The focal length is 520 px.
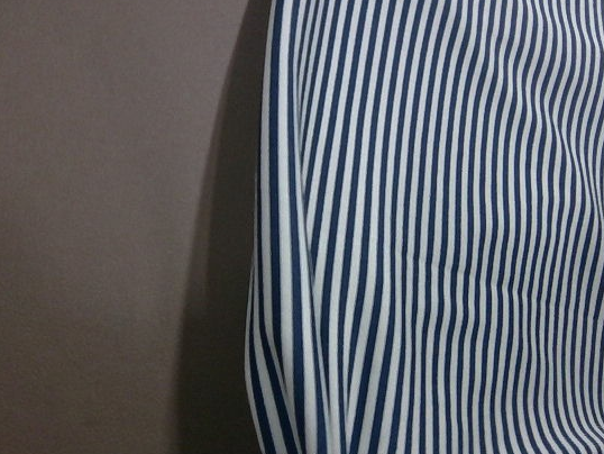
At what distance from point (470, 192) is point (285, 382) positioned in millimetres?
126

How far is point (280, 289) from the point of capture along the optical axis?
5.74 inches

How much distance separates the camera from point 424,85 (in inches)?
8.76

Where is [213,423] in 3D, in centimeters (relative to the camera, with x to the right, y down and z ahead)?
(-2.9, 6.4, 16.8)

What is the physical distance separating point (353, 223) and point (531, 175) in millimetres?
96

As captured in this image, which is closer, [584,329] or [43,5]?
[43,5]

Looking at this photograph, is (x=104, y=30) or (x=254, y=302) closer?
(x=254, y=302)

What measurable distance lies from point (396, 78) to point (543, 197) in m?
0.09

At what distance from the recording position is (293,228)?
0.506 ft

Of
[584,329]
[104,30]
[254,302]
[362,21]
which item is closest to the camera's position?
[254,302]

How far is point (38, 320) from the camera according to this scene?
0.15 metres

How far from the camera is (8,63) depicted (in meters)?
0.16

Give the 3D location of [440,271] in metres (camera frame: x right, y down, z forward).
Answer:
(0.055, 0.018, 0.209)

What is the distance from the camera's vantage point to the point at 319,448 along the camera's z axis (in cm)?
13.2

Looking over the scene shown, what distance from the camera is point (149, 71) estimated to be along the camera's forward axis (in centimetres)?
17.8

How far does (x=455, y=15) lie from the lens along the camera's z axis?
236mm

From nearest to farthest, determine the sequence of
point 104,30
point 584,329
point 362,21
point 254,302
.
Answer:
1. point 254,302
2. point 104,30
3. point 362,21
4. point 584,329

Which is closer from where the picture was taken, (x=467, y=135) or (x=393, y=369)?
(x=393, y=369)

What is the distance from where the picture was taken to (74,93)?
16.7 centimetres

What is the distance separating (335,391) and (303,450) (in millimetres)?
44

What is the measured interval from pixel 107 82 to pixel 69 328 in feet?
0.26

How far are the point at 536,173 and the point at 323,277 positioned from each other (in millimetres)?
118

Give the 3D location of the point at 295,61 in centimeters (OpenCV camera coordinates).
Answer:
(-0.2, -5.9, 18.9)
